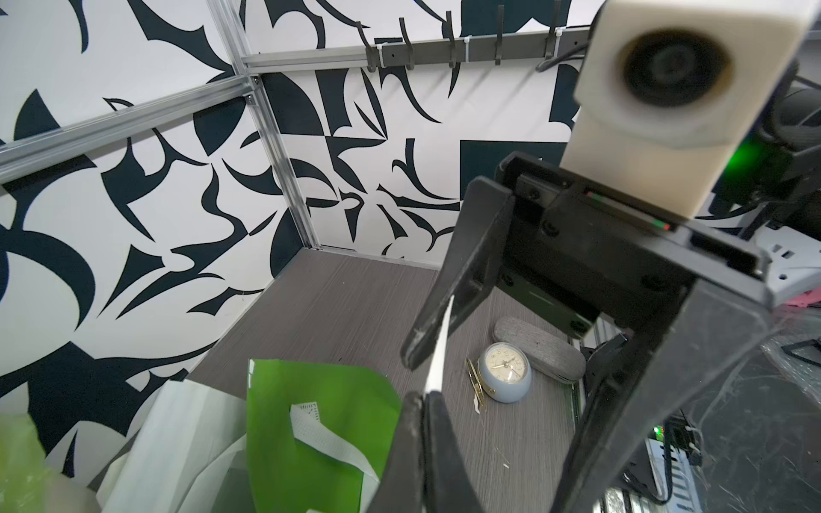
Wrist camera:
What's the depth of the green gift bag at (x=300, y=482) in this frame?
23.8 cm

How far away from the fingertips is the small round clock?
42.7 cm

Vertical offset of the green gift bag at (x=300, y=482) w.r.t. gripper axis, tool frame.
down by 18.3 cm

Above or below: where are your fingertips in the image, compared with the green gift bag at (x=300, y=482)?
above

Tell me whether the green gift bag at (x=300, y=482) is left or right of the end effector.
left

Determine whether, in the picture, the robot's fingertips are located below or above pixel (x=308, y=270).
below

